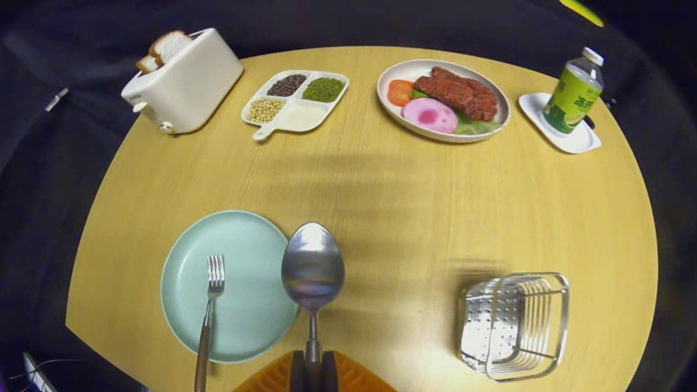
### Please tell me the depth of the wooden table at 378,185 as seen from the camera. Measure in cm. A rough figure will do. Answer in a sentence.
Relative to the camera, the wooden table at 378,185 sits at a depth of 35 centimeters.

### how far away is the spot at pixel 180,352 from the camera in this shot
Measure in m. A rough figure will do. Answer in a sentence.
Relative to the camera, the spot at pixel 180,352 sits at a depth of 0.27 meters.

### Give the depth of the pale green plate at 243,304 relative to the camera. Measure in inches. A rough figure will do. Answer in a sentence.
The range from the camera to the pale green plate at 243,304 is 11 inches.

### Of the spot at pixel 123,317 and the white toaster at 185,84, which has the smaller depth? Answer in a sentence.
Of the spot at pixel 123,317 and the white toaster at 185,84, the shallower in depth is the spot at pixel 123,317.

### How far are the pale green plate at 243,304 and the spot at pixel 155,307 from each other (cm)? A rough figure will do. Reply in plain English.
Straight-line distance, the pale green plate at 243,304 to the spot at pixel 155,307: 16 centimeters.

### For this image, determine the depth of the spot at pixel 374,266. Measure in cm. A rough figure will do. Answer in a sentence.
Looking through the camera, the spot at pixel 374,266 is about 30 centimeters away.

